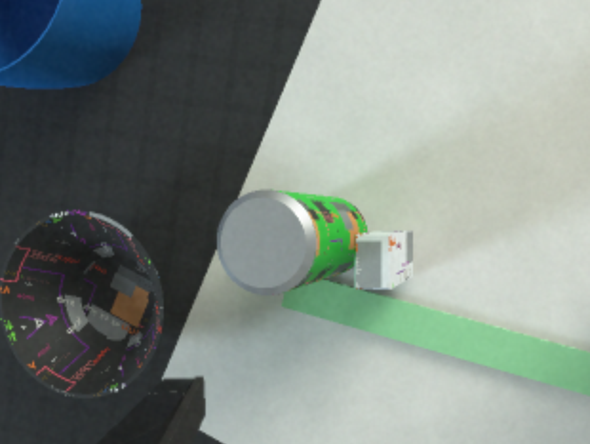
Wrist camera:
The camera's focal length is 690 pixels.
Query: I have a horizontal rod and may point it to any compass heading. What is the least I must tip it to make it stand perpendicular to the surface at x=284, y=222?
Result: 90°.
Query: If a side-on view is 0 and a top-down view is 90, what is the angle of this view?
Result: 72°.
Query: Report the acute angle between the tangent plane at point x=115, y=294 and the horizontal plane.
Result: 0°.
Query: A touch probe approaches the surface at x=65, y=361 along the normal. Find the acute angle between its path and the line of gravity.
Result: 58°.
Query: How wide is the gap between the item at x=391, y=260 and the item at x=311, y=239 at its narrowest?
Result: 0.010 m.
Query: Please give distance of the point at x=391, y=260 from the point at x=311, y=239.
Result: 0.057 m.
